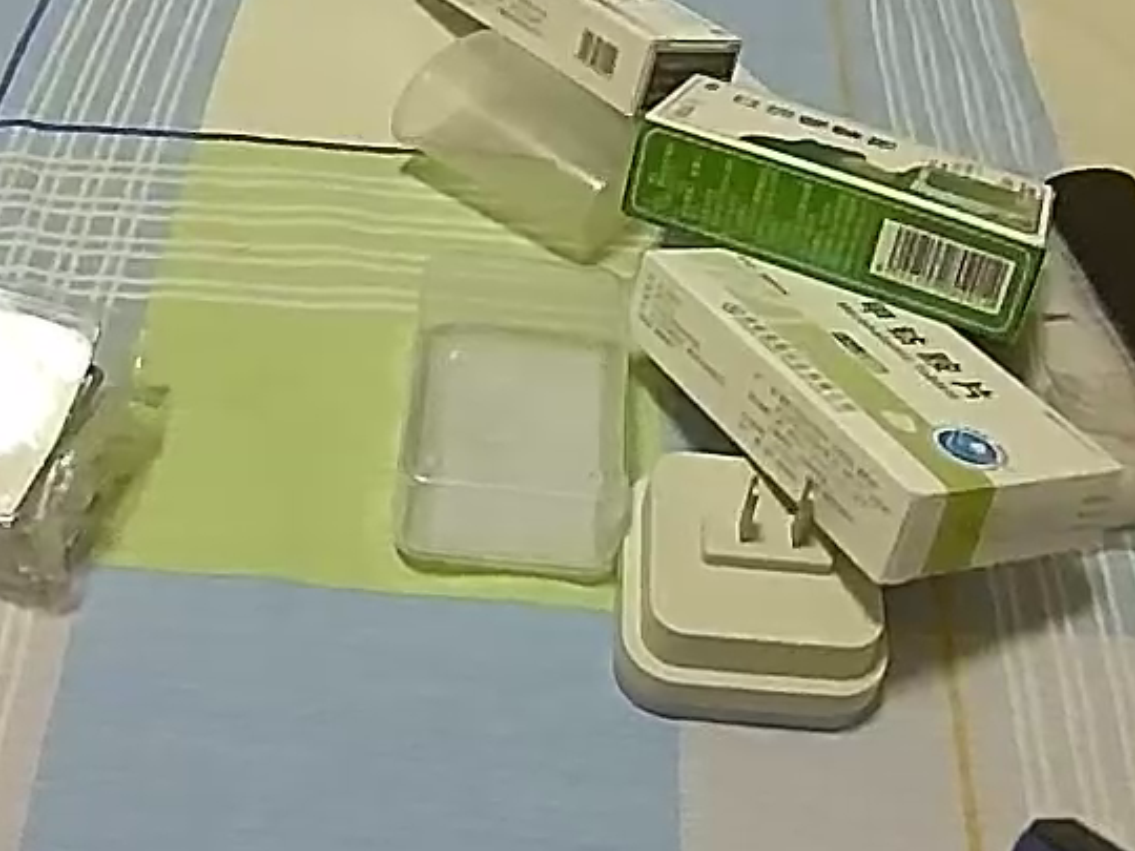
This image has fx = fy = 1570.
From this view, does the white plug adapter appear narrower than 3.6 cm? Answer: nope
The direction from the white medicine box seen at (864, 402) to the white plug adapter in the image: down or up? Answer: down
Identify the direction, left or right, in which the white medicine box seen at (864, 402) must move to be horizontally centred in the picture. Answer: left
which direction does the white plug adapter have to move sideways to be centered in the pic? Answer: left
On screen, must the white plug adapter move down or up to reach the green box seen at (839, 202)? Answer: up
